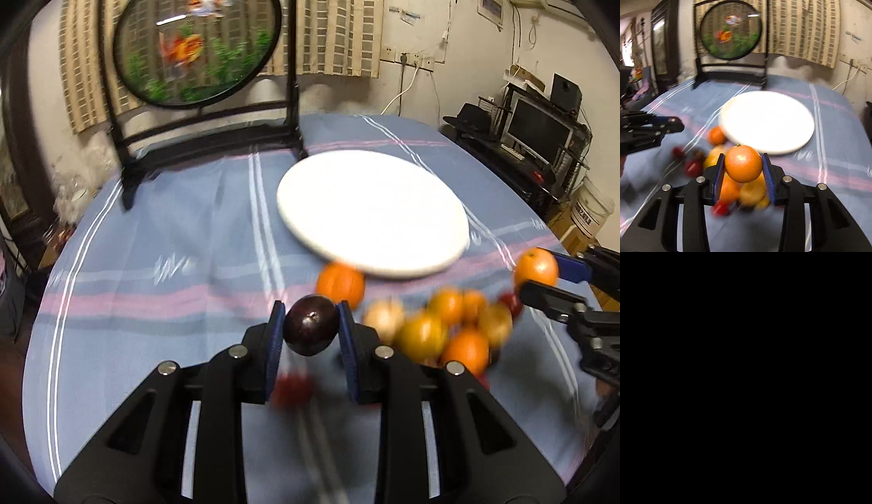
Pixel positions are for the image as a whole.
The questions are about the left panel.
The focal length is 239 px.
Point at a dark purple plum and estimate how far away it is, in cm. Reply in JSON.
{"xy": [310, 330], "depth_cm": 10.2}
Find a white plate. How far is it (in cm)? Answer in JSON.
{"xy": [372, 213], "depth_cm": 30.8}
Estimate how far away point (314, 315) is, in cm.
10.4
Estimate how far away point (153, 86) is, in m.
0.27
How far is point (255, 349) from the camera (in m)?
0.08
